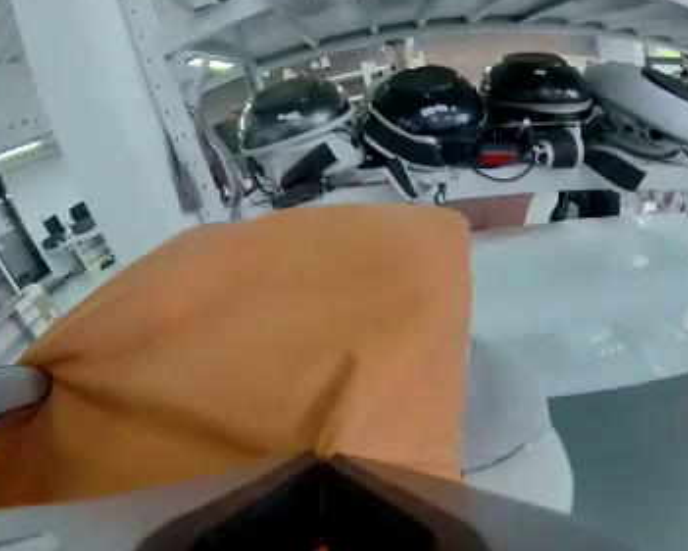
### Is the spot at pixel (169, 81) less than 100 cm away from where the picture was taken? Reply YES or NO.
YES

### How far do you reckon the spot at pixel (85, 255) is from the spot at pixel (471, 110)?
626.9 cm

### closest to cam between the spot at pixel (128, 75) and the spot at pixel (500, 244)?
the spot at pixel (128, 75)

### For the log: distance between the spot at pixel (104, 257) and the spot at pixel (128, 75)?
554.9 cm

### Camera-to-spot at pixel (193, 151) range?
58.7 cm

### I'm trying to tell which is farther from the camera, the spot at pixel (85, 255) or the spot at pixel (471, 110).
the spot at pixel (85, 255)

